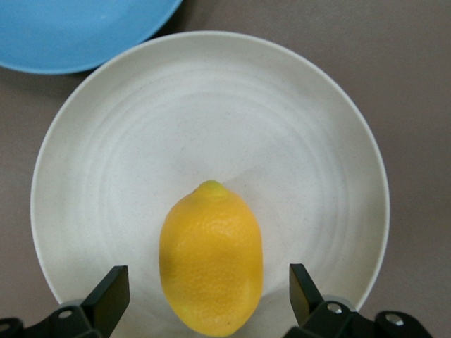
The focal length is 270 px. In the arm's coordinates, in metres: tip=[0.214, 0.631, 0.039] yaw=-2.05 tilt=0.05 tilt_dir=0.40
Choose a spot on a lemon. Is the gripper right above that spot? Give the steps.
Lemon: at (211, 258)
Where the gripper would land: (209, 269)
Offset right in the image ≈ 0.003 m
Offset up in the image ≈ 0.015 m
Image right, in the arm's axes = (cos(yaw), sin(yaw)) = (cos(-2.05), sin(-2.05)) = (-0.461, -0.887)
Image up, in the arm's axes = (-sin(yaw), cos(yaw)) = (0.887, -0.461)
Move = offset right * image right + offset up * image up = 0.003 * (-0.461, -0.887) + 0.015 * (0.887, -0.461) = (0.012, -0.010) m
Goal = tip + move = (0.214, 0.631) + (0.012, -0.010) = (0.226, 0.621) m
Distance to move = sqrt(0.012^2 + (-0.010)^2) = 0.016 m
Lined up (within 0.02 m)? 0.016 < 0.02, so yes
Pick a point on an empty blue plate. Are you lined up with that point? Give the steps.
Empty blue plate: at (64, 29)
Where the gripper would land: (209, 269)
Offset right in the image ≈ -0.095 m
Offset up in the image ≈ 0.152 m
Image right, in the arm's axes = (cos(yaw), sin(yaw)) = (cos(-2.05), sin(-2.05)) = (-0.461, -0.887)
Image up, in the arm's axes = (-sin(yaw), cos(yaw)) = (0.887, -0.461)
Move = offset right * image right + offset up * image up = -0.095 * (-0.461, -0.887) + 0.152 * (0.887, -0.461) = (0.179, 0.014) m
Goal = tip + move = (0.214, 0.631) + (0.179, 0.014) = (0.393, 0.645) m
Distance to move = sqrt(0.179^2 + 0.014^2) = 0.180 m
Lined up (within 0.02 m)? 0.180 >= 0.02, so no
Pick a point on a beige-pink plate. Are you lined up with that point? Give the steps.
Beige-pink plate: at (296, 133)
Where the gripper would land: (209, 269)
Offset right in the image ≈ 0.056 m
Offset up in the image ≈ 0.081 m
Image right, in the arm's axes = (cos(yaw), sin(yaw)) = (cos(-2.05), sin(-2.05)) = (-0.461, -0.887)
Image up, in the arm's axes = (-sin(yaw), cos(yaw)) = (0.887, -0.461)
Move = offset right * image right + offset up * image up = 0.056 * (-0.461, -0.887) + 0.081 * (0.887, -0.461) = (0.046, -0.087) m
Goal = tip + move = (0.214, 0.631) + (0.046, -0.087) = (0.260, 0.544) m
Distance to move = sqrt(0.046^2 + (-0.087)^2) = 0.098 m
Lined up (within 0.02 m)? 0.098 >= 0.02, so no
